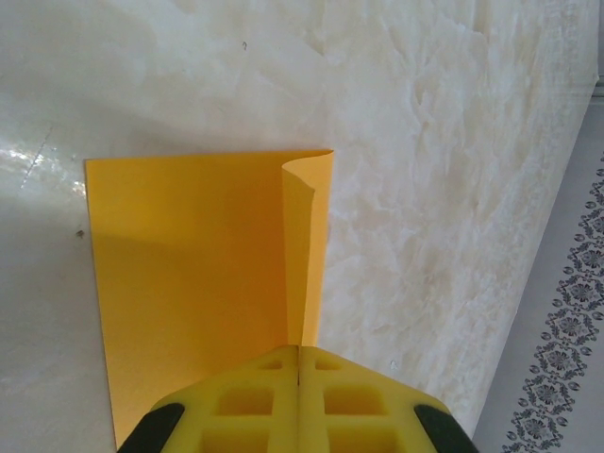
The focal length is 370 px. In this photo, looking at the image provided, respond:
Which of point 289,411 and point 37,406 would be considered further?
point 37,406

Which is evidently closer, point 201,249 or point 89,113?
point 89,113

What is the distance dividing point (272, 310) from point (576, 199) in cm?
70.4

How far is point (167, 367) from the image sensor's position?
0.403 feet

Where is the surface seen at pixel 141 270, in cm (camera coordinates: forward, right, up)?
(10.7, -4.5, -1.2)

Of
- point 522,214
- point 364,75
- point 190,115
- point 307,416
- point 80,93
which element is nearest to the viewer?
point 307,416

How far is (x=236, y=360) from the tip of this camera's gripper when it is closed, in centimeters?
5.9

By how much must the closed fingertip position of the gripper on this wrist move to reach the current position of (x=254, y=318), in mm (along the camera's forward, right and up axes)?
(52, -17, -1)

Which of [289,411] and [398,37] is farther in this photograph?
[398,37]

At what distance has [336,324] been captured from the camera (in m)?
0.198

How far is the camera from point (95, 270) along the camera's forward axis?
99 millimetres

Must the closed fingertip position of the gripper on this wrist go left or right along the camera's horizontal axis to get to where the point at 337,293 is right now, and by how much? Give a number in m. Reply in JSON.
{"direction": "right", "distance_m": 0.021}

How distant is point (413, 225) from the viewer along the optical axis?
23.7cm

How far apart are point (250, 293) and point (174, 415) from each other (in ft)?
0.266

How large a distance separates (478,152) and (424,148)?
0.098m

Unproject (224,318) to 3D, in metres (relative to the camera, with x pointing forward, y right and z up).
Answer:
(0.135, -0.026, -0.032)

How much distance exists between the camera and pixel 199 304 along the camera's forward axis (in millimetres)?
126

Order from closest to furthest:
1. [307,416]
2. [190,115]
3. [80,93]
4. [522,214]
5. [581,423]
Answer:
[307,416]
[80,93]
[190,115]
[522,214]
[581,423]

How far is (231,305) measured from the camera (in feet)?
0.446

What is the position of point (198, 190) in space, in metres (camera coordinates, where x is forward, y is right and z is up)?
(0.115, -0.030, 0.012)

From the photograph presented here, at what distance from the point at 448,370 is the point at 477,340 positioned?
3.45 inches

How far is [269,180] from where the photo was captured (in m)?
0.135

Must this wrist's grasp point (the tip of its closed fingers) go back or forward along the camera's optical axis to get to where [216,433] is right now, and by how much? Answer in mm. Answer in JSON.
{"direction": "back", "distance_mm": 35}

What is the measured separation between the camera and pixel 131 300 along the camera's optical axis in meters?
0.108

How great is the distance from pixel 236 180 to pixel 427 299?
21.6 centimetres

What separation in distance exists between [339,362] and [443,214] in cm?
21.4

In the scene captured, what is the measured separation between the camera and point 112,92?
0.302 feet
